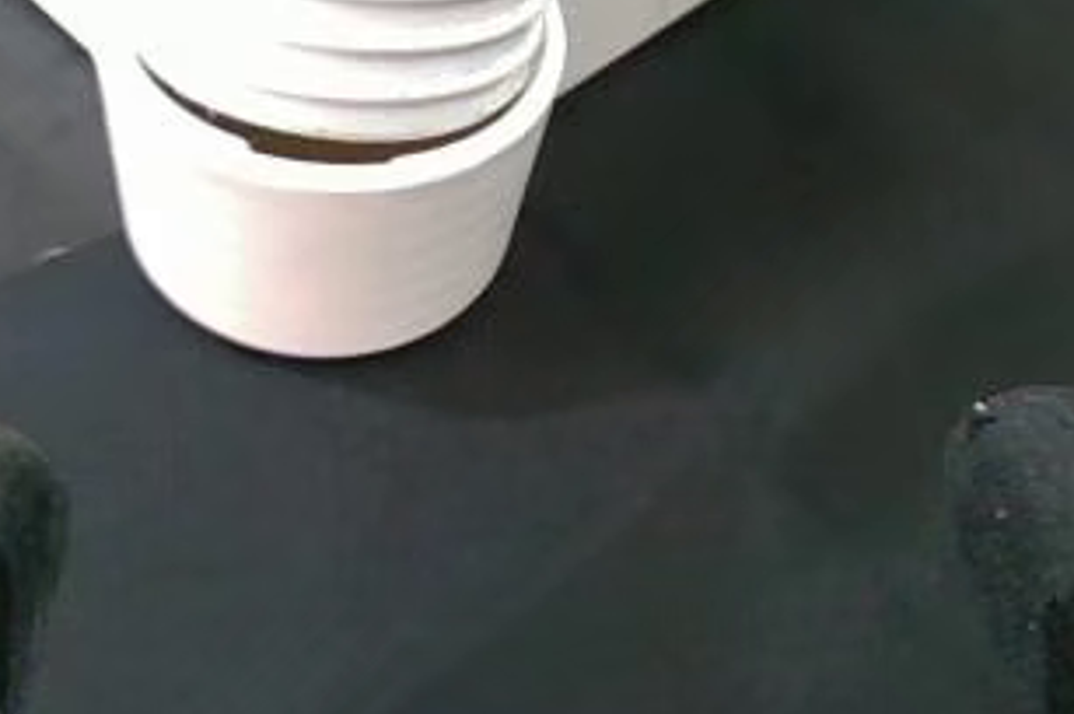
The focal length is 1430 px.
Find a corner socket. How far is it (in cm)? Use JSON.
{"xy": [334, 222], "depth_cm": 17.7}
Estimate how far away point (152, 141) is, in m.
0.178
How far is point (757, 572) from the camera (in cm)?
19.8
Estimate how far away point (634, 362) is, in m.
0.216
